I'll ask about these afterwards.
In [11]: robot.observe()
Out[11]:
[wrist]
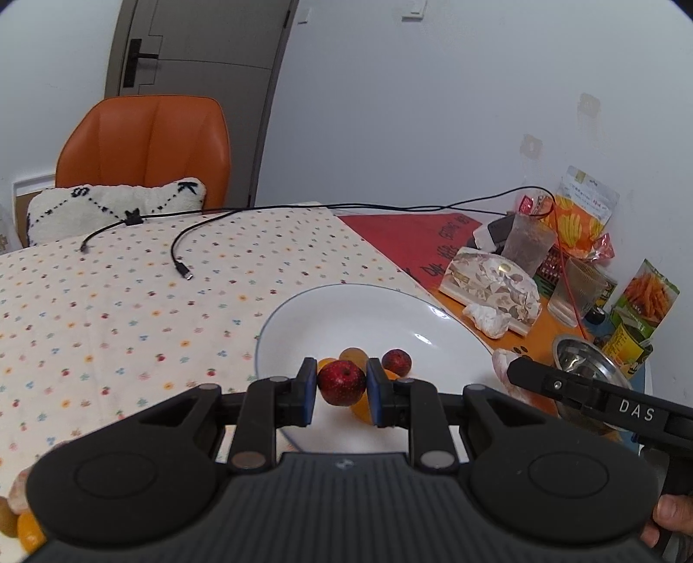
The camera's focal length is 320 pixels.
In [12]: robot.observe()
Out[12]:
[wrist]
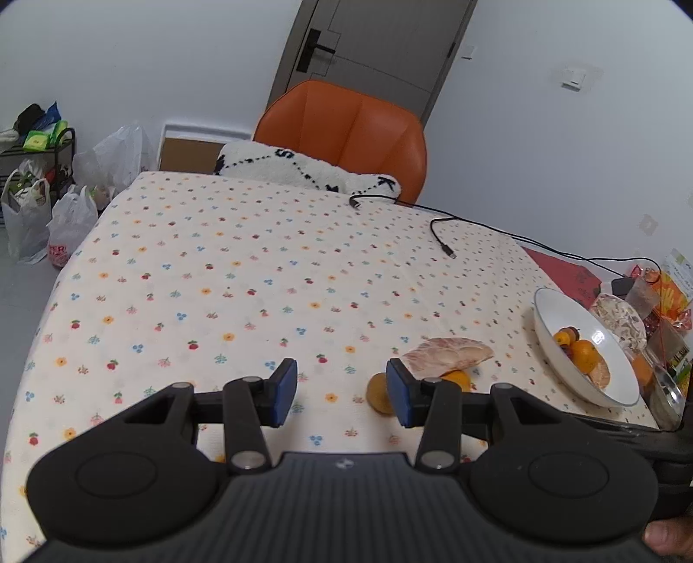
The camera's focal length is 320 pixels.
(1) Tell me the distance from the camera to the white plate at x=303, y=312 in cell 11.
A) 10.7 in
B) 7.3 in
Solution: A
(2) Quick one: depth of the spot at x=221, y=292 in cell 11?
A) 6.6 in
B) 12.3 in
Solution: B
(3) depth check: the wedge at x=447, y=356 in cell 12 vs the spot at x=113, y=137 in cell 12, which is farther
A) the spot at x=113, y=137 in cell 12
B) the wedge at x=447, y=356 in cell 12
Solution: A
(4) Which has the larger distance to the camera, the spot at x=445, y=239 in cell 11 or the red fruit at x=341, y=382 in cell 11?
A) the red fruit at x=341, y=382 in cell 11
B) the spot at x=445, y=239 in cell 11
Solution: B
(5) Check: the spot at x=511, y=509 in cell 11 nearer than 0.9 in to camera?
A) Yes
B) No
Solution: B
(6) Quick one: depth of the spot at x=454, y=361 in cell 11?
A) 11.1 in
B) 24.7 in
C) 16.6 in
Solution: A
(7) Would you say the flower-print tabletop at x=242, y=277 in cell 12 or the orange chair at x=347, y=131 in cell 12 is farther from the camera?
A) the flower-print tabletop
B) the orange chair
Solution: B
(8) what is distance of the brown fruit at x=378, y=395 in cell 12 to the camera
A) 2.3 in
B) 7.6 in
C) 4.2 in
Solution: B
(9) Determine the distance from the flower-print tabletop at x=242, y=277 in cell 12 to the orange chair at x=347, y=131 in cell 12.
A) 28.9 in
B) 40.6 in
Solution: A
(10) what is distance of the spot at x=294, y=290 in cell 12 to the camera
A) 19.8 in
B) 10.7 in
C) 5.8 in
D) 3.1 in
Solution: B
